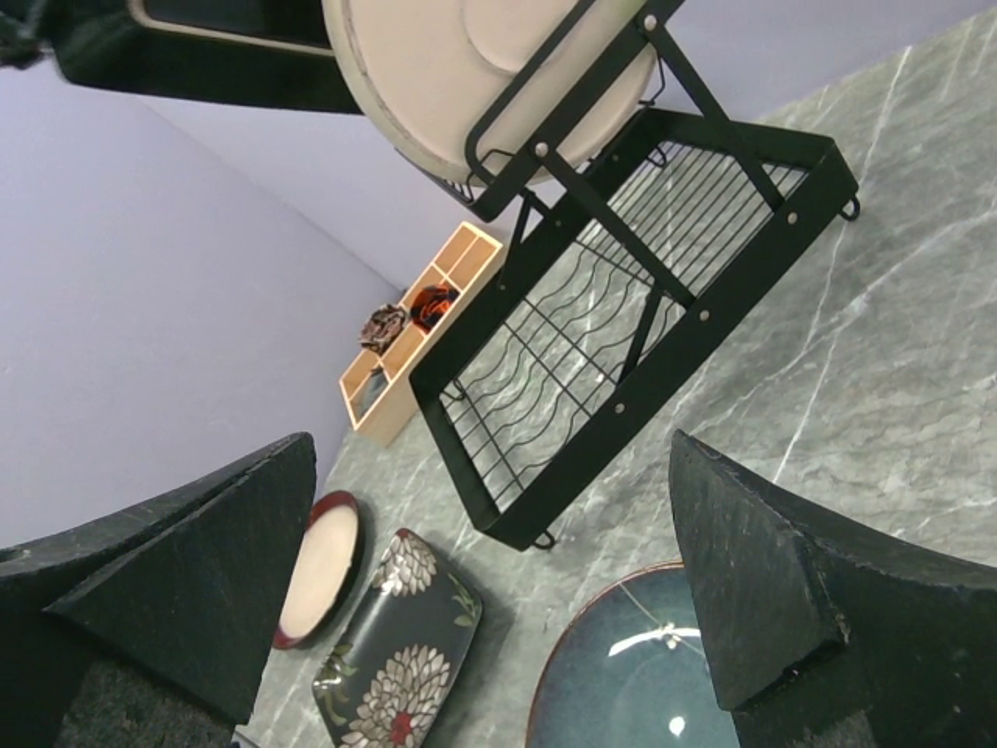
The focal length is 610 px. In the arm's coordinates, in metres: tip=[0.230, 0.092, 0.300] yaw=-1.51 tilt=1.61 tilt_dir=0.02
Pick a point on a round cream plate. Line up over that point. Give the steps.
Round cream plate: at (424, 63)
Going straight down, the gripper lands at: (917, 700)
Error right in the picture ≈ -0.035 m
Error up in the picture ≈ 0.262 m
Picture right, in the arm's axes = (cos(yaw), sin(yaw)) = (cos(-1.51), sin(-1.51)) = (0.061, -0.998)
Picture up, in the arm's axes = (-sin(yaw), cos(yaw)) = (0.998, 0.061)
Move = error right * picture right + error up * picture up = -0.035 * (0.061, -0.998) + 0.262 * (0.998, 0.061) = (0.259, 0.051) m
New position = tip + move = (0.230, 0.092) + (0.259, 0.051) = (0.489, 0.143) m
Distance to move = sqrt(0.259^2 + 0.051^2) = 0.264 m
Already lined up (within 0.02 m)? 0.264 >= 0.02, so no
